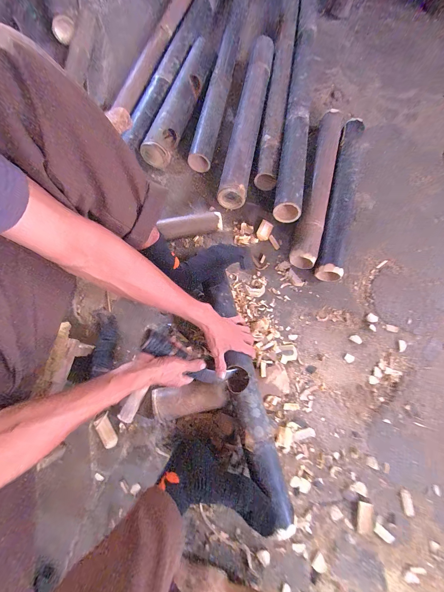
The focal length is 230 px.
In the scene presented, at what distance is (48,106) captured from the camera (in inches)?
9.03

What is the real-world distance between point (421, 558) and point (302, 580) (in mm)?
253

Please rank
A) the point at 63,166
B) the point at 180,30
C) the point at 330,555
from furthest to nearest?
the point at 180,30 > the point at 330,555 > the point at 63,166

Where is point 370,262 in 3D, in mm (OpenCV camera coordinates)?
(425, -95, 667)

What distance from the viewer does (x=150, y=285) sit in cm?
36.2

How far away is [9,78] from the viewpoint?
209 millimetres

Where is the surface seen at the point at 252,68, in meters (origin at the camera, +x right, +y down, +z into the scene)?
(0.111, -0.831, 0.853)

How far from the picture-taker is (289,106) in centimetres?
78.9

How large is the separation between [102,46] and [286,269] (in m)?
1.413

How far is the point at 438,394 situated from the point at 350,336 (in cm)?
24.4

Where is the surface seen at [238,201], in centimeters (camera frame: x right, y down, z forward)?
(4.7, -26.8, 66.3)

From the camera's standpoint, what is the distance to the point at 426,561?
1.570 feet

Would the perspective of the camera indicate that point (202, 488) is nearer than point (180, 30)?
Yes

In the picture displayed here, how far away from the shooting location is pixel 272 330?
60.0cm

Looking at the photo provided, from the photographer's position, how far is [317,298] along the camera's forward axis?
631 mm

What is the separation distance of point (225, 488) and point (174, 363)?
27.7 centimetres

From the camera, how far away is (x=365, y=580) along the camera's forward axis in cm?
46.6

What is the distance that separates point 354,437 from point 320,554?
0.235 metres

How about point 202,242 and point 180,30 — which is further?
point 180,30

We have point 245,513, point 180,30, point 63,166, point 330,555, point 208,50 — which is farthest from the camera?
point 180,30

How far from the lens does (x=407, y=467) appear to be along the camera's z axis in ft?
1.725

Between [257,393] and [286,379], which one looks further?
[286,379]

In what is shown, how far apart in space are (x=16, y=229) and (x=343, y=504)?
749 mm
